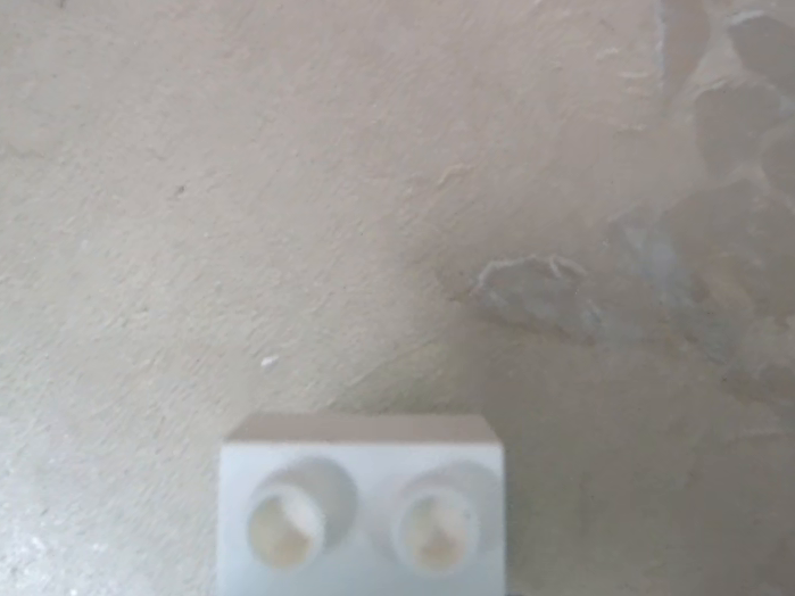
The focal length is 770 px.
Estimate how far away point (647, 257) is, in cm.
14.7
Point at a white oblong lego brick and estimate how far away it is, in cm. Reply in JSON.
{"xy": [304, 499], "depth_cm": 8.4}
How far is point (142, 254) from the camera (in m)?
0.151
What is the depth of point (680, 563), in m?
0.144
